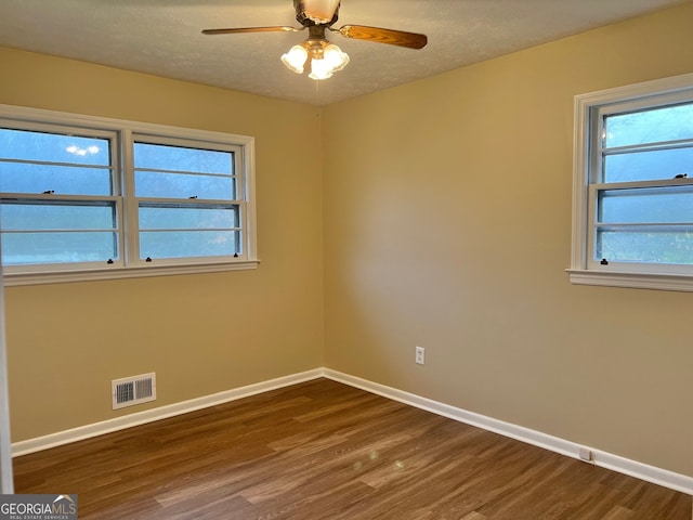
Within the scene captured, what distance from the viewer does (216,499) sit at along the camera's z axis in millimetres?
2439

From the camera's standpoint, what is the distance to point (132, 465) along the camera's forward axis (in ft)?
9.16

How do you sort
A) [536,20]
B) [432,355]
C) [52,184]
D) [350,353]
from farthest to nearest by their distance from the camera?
[350,353], [432,355], [52,184], [536,20]

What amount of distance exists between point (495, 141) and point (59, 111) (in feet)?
8.88

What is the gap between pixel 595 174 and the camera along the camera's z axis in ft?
8.97

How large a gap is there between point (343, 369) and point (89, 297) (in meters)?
2.13

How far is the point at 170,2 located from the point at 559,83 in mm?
2115

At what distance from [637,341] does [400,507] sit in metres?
1.50

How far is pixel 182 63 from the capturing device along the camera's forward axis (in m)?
3.09

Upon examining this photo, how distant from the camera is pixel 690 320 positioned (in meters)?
2.41

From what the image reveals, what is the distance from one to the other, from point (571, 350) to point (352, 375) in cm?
192

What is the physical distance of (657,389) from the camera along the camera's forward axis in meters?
2.53

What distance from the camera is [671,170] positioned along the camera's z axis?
249cm

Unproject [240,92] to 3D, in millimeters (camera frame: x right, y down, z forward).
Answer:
(-815, -1292, 3773)

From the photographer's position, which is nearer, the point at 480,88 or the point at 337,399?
the point at 480,88

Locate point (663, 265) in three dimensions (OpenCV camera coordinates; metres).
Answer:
(1.63, 0.03, 2.52)

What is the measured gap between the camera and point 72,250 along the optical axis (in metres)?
3.10

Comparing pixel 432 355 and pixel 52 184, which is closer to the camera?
pixel 52 184

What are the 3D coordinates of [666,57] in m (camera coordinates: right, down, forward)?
(1.59, -1.00, 2.42)

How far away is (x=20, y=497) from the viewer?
1.94 meters

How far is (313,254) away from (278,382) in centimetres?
115

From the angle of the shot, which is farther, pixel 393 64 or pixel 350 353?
pixel 350 353

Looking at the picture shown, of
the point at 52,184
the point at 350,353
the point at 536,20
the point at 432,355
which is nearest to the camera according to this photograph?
the point at 536,20
